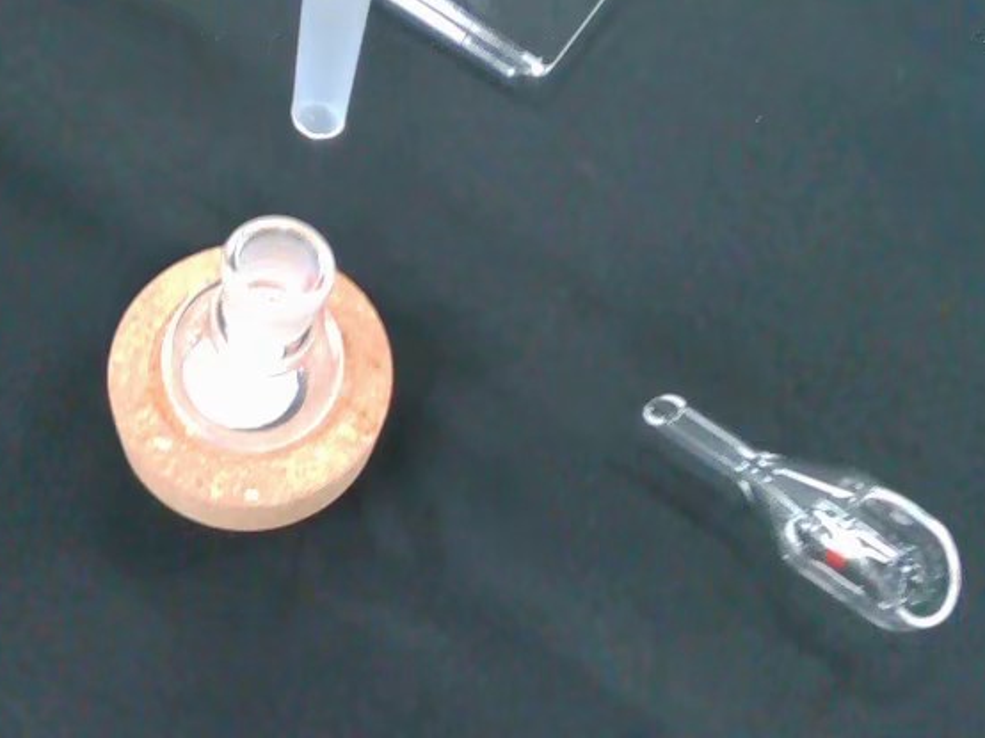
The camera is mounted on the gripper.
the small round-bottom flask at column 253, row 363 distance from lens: 11 inches
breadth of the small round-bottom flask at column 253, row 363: 3 inches
